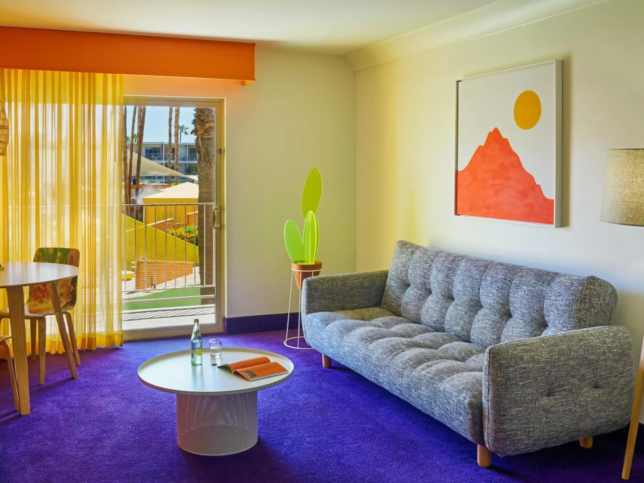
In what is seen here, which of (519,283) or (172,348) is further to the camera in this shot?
(172,348)

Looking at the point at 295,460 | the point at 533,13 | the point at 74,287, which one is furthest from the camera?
the point at 74,287

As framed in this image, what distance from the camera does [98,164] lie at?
16.7 ft

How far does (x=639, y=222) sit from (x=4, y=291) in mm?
4365

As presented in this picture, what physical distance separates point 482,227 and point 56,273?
281 cm

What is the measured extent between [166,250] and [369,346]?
8.31ft

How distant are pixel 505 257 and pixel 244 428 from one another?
2011 mm

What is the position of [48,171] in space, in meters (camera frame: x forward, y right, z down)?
(4.96, -2.12, -0.54)

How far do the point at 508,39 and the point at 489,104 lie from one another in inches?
16.3

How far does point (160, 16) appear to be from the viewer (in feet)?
14.1

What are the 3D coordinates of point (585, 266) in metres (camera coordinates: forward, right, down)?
(3.62, 1.45, 0.14)

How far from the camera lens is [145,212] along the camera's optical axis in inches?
218

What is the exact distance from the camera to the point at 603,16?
3.43 m

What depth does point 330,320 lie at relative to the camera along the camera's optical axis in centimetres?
453

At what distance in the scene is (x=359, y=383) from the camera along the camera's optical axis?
4351mm

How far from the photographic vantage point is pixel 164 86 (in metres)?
5.30

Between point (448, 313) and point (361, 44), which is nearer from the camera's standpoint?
point (448, 313)

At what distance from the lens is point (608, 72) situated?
11.2 feet

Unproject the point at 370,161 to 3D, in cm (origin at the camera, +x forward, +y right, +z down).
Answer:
(582, 44, -72)

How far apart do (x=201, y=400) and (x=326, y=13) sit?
102 inches

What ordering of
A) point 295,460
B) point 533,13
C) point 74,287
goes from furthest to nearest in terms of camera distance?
point 74,287
point 533,13
point 295,460

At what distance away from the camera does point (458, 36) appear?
449 centimetres
